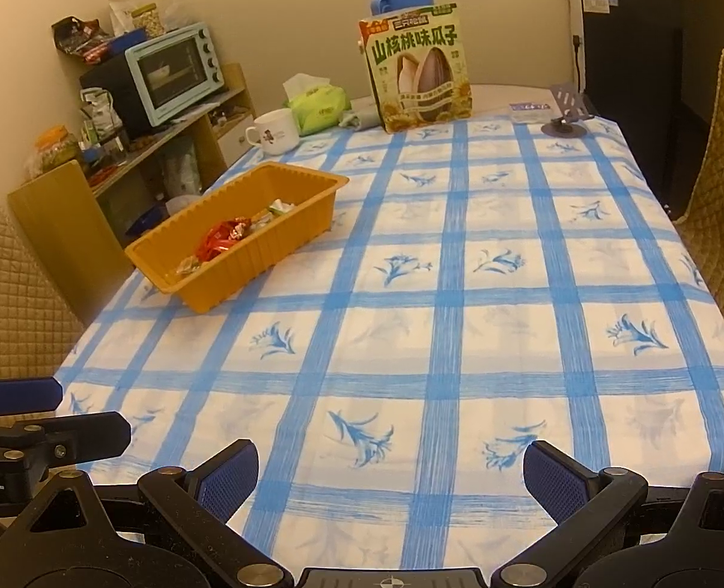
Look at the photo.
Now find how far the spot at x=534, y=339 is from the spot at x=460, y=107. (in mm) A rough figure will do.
approx. 636mm
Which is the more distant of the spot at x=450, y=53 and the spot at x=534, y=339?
the spot at x=450, y=53
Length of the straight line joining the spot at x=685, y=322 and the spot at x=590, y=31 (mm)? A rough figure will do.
approx. 968mm
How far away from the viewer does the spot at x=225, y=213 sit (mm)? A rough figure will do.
approx. 665mm
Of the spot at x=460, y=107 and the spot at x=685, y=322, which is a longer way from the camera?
the spot at x=460, y=107
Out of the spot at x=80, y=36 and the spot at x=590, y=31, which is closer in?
the spot at x=590, y=31
